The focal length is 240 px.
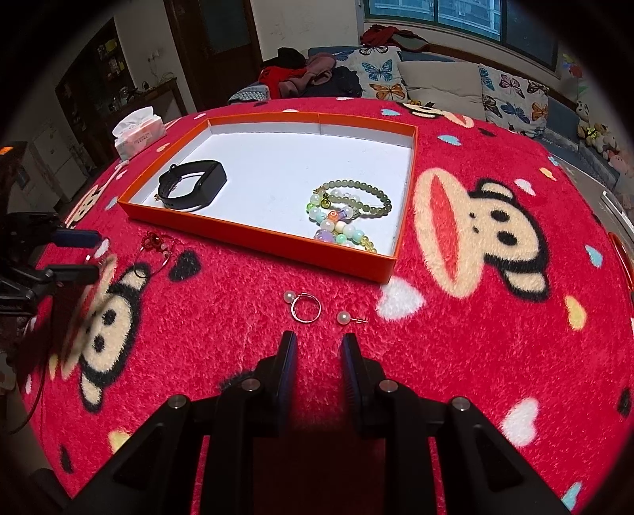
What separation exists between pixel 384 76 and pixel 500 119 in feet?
2.660

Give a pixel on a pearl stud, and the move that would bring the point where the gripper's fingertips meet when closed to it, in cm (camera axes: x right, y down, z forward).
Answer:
(343,318), offset (1.5, -1.0, 1.3)

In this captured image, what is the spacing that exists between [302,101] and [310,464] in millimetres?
500

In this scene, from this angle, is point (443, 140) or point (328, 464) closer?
point (328, 464)

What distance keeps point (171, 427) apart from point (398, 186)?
226 millimetres

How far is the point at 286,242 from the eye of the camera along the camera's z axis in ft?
0.490

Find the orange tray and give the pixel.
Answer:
(277, 241)

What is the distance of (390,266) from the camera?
134 millimetres

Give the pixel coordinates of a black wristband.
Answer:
(194, 184)

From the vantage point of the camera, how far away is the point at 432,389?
11.1 cm

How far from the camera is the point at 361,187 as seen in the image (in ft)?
0.663

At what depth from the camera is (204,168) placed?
0.770 feet

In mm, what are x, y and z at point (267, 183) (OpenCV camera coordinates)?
(-48, -88, 221)

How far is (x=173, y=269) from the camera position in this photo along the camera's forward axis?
176 mm

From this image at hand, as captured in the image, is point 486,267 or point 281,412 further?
point 486,267

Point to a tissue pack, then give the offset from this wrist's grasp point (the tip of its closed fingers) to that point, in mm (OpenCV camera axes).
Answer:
(136,131), offset (-382, -338, 212)

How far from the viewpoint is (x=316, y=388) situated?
12.1 cm

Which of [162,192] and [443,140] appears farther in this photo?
[443,140]

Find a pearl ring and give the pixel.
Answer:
[305, 307]

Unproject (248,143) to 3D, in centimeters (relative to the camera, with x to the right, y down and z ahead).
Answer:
(-8.9, -16.9, 27.5)

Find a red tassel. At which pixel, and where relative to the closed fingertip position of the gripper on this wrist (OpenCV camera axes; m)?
(155, 253), offset (-0.151, -0.055, 0.061)

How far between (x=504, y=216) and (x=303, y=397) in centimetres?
22.1

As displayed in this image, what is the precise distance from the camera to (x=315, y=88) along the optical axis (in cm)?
113.0
